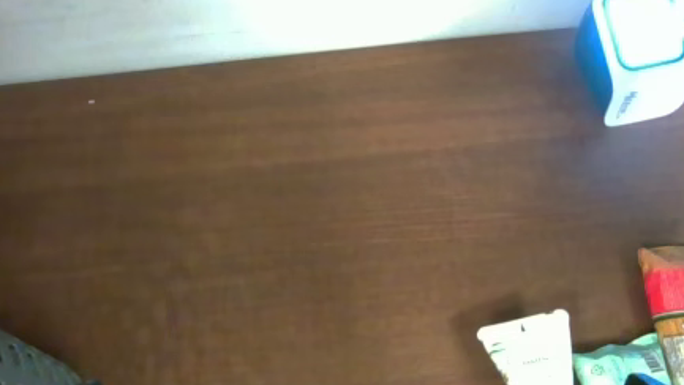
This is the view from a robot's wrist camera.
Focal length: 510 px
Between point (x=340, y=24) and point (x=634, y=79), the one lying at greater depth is point (x=340, y=24).
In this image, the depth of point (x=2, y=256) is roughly five hundred forty-one millimetres.
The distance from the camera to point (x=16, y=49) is six hundred twelve millimetres.
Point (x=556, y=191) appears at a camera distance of five hundred fifteen millimetres.
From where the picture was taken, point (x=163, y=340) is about four hundred eighty-three millimetres away.
